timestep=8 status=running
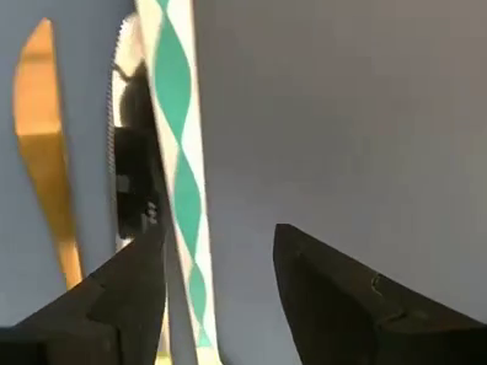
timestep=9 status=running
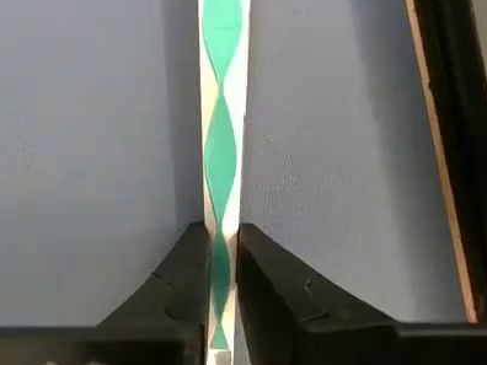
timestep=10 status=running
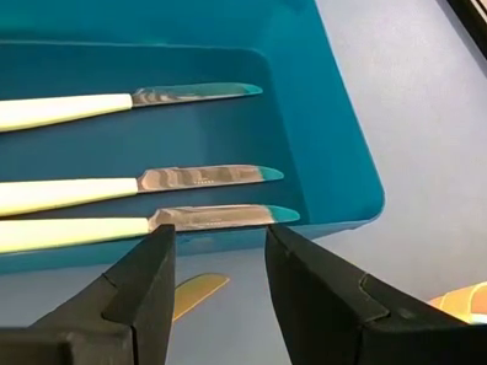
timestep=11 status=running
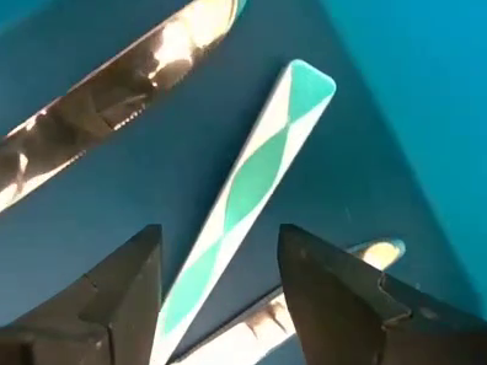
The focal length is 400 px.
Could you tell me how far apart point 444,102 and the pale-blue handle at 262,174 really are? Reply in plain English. It comes to 59 millimetres.
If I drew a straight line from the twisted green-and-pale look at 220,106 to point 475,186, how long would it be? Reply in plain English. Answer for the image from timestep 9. About 65 millimetres apart.
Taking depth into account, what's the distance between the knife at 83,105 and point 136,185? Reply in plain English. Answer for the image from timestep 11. My estimate is 28 millimetres.
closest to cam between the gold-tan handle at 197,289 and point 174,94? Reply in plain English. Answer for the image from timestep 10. The gold-tan handle at 197,289 is nearer.
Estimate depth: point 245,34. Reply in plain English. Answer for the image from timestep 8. Maybe 122 millimetres.
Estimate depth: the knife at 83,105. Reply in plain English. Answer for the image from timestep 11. Estimated at 112 millimetres.
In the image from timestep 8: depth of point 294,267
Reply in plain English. Roughly 95 millimetres.
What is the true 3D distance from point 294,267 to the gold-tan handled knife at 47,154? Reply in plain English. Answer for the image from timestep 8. 82 millimetres
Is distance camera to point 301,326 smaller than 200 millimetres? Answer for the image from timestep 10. Yep.
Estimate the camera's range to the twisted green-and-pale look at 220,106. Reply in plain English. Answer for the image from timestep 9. It's about 93 millimetres away.
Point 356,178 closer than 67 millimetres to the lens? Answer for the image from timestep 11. Nope.
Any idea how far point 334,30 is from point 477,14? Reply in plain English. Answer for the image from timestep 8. approx 43 millimetres
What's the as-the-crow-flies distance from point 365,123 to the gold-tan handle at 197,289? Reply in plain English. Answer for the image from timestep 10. That's roughly 205 millimetres.
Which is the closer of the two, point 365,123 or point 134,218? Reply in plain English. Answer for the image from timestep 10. Point 134,218 is the nearer one.
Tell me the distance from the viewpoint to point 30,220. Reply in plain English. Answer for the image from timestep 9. It's roughly 87 millimetres from the lens.
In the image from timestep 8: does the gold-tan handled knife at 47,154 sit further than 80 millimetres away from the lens Yep.
